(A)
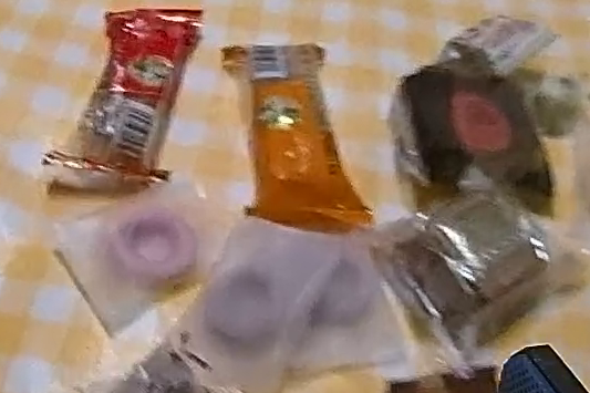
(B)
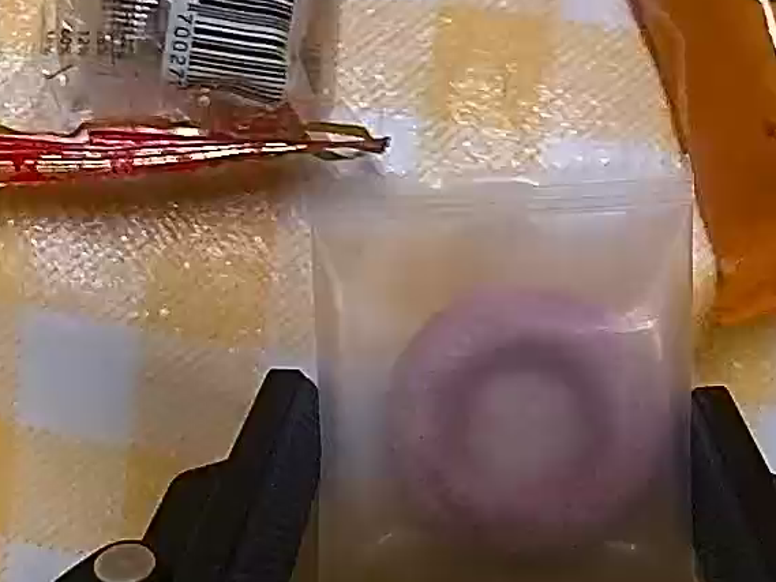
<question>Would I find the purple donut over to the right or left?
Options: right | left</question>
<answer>right</answer>
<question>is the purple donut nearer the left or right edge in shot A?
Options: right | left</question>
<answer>left</answer>
